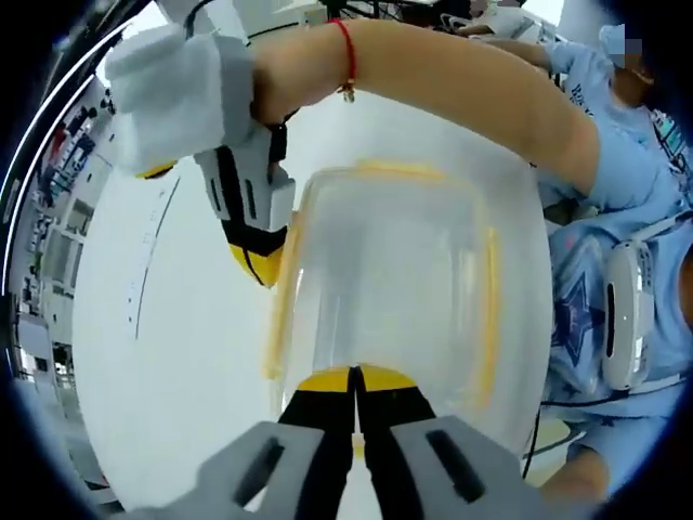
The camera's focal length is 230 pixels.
Between the spot at (499, 158) and the spot at (437, 313), the more distant from the lens is the spot at (499, 158).
From the camera's viewpoint, the closer of the spot at (225, 217) and the spot at (435, 341) is the spot at (225, 217).
The camera sees the spot at (417, 351) at a depth of 0.192 m.
Comparing the spot at (429, 378) with the spot at (532, 198), the object at greater depth is the spot at (532, 198).
The straight-line distance between the spot at (417, 351) and the spot at (437, 313) is 0.040 m.
The segment joining the spot at (225, 217) and the spot at (532, 198) has a length of 0.337 m.
